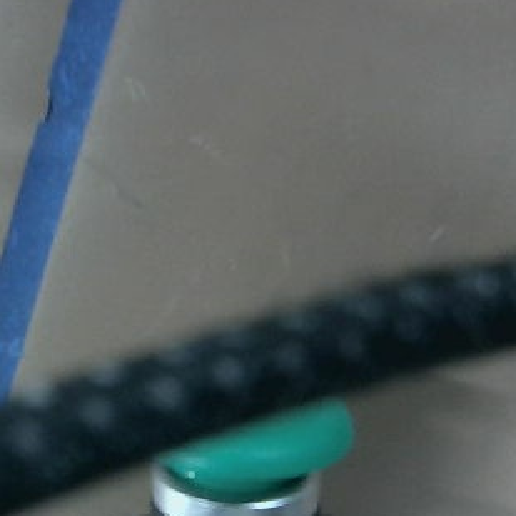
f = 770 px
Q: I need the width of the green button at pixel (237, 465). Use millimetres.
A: Somewhere near 12 millimetres.
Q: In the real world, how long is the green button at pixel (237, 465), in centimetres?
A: I make the green button at pixel (237, 465) about 3.2 centimetres.
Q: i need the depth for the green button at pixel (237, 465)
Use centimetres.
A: 13.4 centimetres or so.
